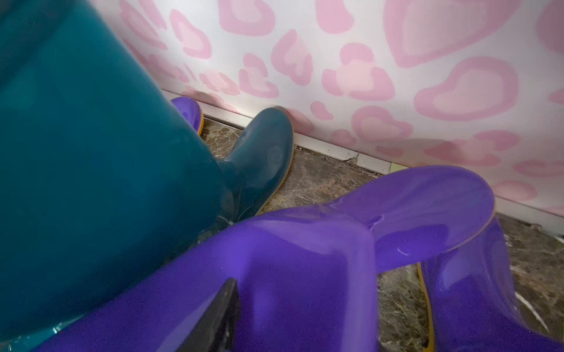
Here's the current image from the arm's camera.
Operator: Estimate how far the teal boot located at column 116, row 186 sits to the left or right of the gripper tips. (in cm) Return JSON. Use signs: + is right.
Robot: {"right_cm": -8.5}
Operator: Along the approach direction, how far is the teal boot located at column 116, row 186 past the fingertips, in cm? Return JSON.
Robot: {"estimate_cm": 2.6}
